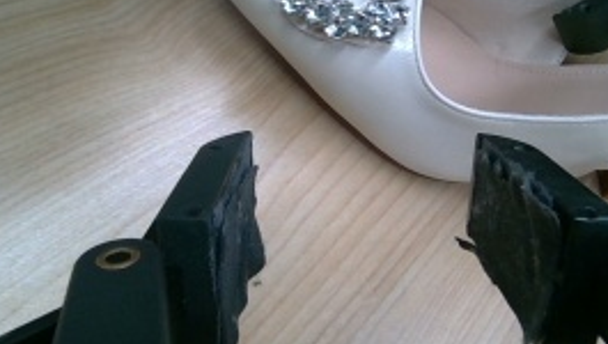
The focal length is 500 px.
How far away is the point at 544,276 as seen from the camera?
0.257 ft

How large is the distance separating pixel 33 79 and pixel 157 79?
0.036m

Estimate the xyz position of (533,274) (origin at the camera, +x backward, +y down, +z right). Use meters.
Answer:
(-0.082, 0.017, 0.038)

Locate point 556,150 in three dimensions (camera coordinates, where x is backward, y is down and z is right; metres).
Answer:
(-0.165, -0.007, 0.085)

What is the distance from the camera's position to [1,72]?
14.9 cm

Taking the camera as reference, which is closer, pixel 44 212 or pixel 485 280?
pixel 44 212

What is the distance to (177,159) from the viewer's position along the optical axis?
0.160 metres

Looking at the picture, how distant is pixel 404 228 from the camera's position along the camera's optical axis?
0.183m

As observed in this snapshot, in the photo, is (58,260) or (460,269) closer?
(58,260)

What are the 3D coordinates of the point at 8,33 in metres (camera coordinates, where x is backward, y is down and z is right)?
(-0.153, -0.043, -0.091)

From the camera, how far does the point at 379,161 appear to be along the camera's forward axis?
18.9 centimetres

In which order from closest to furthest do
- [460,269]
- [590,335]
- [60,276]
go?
[590,335] < [60,276] < [460,269]

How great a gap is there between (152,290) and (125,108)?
0.107m

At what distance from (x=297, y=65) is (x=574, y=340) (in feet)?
0.389

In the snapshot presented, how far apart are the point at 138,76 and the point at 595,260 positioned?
0.462ft

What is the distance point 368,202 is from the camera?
0.593ft

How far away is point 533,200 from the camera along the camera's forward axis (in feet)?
0.267

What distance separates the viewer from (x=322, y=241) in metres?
0.169

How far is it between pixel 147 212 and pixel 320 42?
0.075 meters

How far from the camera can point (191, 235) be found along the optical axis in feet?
0.241

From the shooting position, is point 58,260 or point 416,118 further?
point 416,118

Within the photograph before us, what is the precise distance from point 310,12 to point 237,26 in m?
0.042

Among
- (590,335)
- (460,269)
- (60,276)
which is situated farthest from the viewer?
(460,269)
